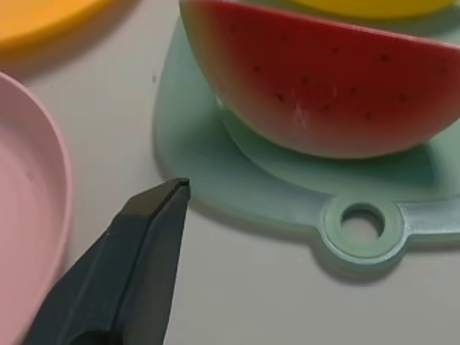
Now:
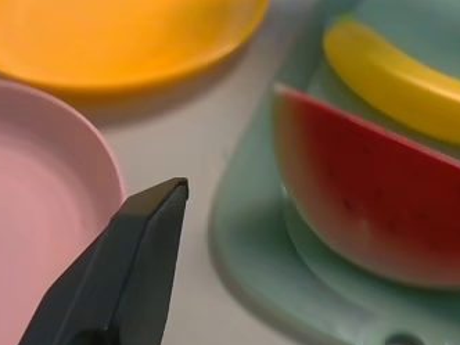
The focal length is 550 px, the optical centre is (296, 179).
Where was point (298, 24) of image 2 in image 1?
out of view
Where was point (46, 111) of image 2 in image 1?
out of view
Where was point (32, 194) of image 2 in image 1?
out of view
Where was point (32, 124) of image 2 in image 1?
out of view
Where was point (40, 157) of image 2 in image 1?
out of view
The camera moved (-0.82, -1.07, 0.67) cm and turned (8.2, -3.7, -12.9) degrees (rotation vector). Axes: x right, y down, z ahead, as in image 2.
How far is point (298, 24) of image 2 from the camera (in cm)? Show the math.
Match in image 1: out of view, so can't triangulate
Estimated depth ≈ 34.4 cm
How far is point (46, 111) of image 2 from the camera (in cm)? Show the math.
Match in image 1: out of view, so can't triangulate
Estimated depth ≈ 25.5 cm
